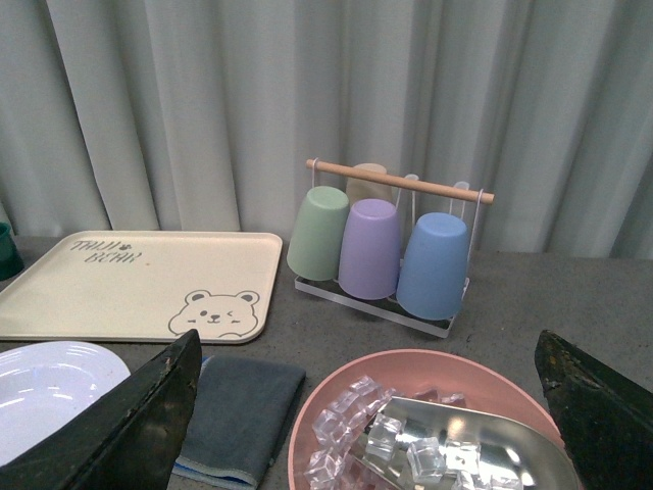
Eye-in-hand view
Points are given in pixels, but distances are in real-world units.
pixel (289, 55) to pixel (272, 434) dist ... 19 in
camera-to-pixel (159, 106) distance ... 24 in
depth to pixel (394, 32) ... 22 in
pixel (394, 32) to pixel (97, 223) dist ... 23 in
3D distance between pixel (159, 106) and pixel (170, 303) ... 12 in
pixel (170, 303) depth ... 23 in
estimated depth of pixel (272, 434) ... 15 in
